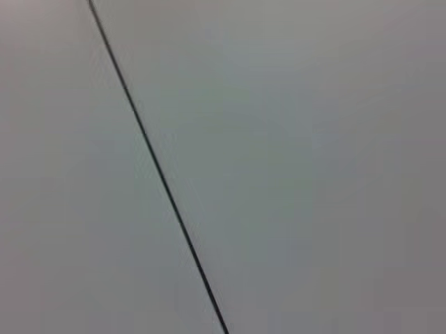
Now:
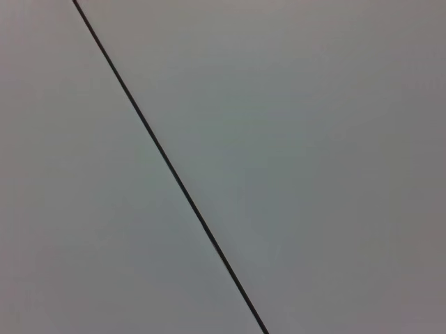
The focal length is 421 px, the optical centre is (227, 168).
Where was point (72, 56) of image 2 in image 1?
[108, 106]
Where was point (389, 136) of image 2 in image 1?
[403, 217]
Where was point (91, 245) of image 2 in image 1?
[102, 293]
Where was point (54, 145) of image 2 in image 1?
[80, 190]
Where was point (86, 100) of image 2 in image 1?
[116, 149]
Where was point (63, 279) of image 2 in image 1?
[72, 323]
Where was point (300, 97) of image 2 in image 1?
[320, 169]
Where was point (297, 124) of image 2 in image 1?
[315, 195]
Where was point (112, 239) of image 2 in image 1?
[123, 289]
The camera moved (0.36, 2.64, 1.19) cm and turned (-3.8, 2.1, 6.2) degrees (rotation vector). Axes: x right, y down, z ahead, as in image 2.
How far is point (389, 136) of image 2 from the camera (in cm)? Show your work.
Same point in image 1: (403, 217)
Lens distortion: small
Without the rotation = (403, 217) rotated by (3.8, -2.1, -6.2) degrees = (387, 170)
Parallax in y = 170 - 136 = 34 px
Pixels from centre = 170 - 168 = 2 px
Depth = (focal length · move down - pixels from centre · move ahead) / parallax = (421 · 2.64 - 2 · 1.19) / 34 = (1111.44 - 2.38) / 34 = 1109.06 / 34 = 32.6 cm
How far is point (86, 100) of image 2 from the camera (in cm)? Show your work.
Same point in image 1: (116, 149)
Lens distortion: small
Without the rotation = (116, 149) rotated by (3.8, -2.1, -6.2) degrees = (96, 134)
Parallax in y = 134 - 100 = 34 px
Pixels from centre = 134 - 168 = -34 px
Depth = (focal length · move down - pixels from centre · move ahead) / parallax = (421 · 2.64 - (-34) · 1.19) / 34 = (1111.44 - (-40.46)) / 34 = 1151.9 / 34 = 33.9 cm
